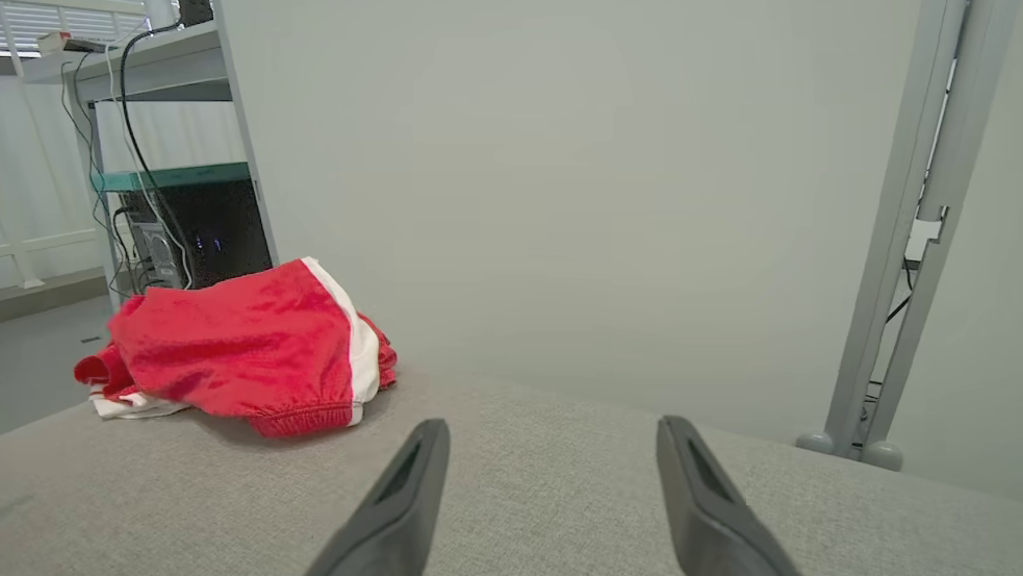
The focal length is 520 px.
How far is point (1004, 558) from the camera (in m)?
0.251
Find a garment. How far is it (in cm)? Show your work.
Pixel: (239, 352)
Edges: (90, 388), (382, 331)
Apparent size = √((382 − 90)² + (388 − 331)²) = 298 px
Real size ≈ 24.7 cm
Distance from the camera = focal length × real size / apparent size = 520 × 24.7 / 298 = 43.1 cm
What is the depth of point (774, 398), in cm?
60.9
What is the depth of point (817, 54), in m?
0.477
